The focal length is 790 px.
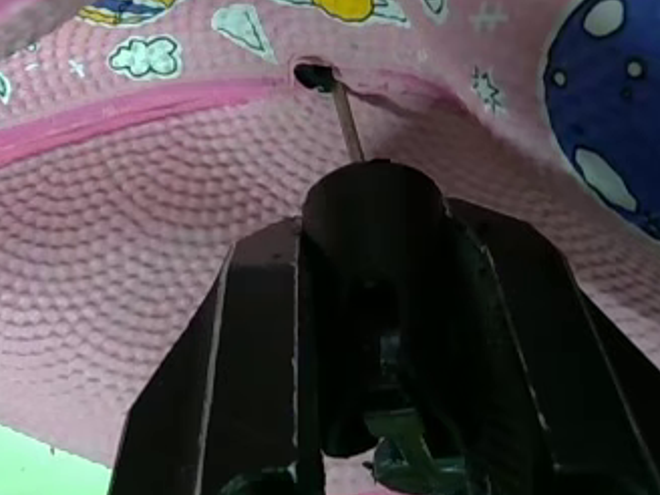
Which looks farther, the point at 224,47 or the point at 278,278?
the point at 224,47

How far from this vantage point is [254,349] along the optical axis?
0.228 ft

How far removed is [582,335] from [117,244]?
70 mm

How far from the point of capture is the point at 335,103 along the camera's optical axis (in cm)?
11.1

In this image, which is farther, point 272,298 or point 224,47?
point 224,47

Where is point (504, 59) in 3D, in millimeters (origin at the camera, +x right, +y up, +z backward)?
(17, 19, -79)

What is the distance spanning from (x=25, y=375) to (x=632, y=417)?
0.291 feet

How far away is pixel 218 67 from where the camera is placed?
0.356 feet

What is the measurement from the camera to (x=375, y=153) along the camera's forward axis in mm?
109

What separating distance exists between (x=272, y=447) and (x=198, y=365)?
11mm

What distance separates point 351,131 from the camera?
0.353 feet

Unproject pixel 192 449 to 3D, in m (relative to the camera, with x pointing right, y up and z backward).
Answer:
(-0.011, -0.016, -0.063)

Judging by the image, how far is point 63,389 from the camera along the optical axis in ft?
0.39

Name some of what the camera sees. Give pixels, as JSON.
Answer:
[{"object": "needle", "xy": [343, 119]}]

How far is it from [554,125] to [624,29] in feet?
0.05

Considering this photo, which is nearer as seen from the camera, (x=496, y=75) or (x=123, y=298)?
(x=496, y=75)

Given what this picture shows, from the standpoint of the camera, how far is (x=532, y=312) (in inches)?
2.79

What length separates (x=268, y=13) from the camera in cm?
9.9
